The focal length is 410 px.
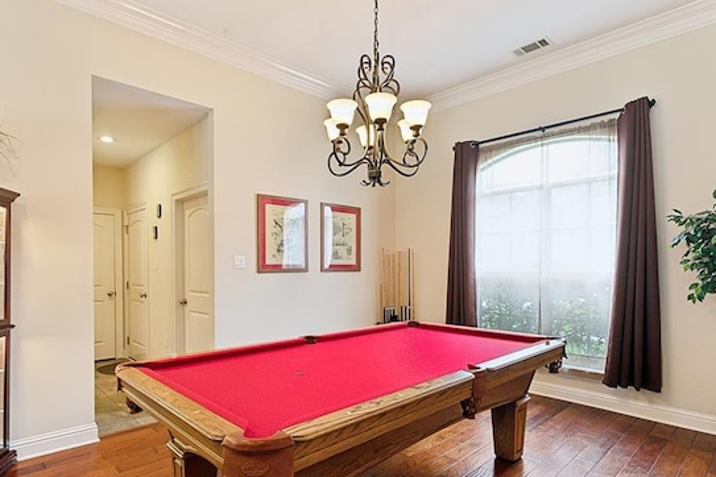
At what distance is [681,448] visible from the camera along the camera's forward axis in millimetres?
2925

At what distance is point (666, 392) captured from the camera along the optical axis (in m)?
3.41

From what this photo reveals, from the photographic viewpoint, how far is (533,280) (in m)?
4.17

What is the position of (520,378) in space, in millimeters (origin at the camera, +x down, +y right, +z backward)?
(866, 993, -2573)

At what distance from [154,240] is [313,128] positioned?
2408 mm

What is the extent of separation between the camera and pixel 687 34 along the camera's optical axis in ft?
11.2

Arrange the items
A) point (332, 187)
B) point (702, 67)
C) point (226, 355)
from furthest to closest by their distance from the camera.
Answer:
point (332, 187) > point (702, 67) > point (226, 355)

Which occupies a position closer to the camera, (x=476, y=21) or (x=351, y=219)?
(x=476, y=21)

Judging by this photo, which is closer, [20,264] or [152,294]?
[20,264]

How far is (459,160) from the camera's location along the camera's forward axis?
4.63 metres

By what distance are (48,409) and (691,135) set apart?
5164 mm

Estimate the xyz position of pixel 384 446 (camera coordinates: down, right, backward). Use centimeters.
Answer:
(88, 11, -173)

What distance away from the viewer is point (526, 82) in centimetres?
429

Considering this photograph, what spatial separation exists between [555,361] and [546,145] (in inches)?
91.0

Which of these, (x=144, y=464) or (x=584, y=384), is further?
(x=584, y=384)

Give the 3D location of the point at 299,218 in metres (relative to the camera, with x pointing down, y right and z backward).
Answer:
(-0.21, -0.61, -4.32)

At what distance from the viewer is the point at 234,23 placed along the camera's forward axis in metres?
3.37

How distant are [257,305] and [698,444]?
3.58 m

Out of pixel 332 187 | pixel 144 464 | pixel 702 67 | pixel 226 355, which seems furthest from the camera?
pixel 332 187

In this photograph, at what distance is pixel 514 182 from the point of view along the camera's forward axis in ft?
14.2

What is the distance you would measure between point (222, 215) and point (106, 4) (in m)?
1.77

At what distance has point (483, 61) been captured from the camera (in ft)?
13.6

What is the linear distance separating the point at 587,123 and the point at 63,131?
4270 millimetres
